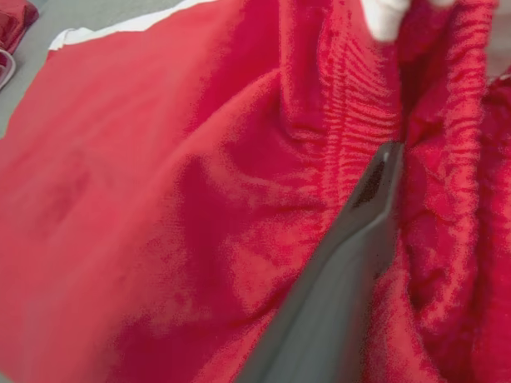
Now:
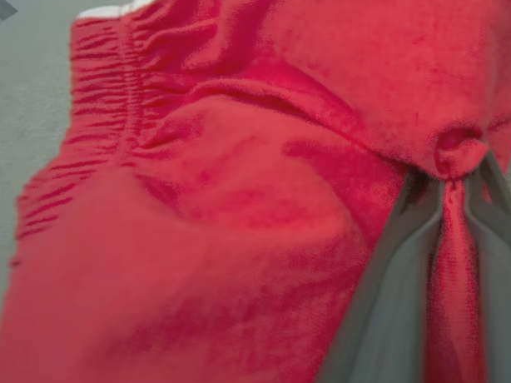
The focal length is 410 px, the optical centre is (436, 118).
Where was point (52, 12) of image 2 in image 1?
out of view
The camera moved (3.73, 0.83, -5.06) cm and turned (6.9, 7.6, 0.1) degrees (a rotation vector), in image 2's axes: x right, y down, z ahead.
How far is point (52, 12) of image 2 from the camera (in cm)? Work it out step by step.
In image 1: out of view, so can't triangulate
Estimated depth ≈ 36.4 cm
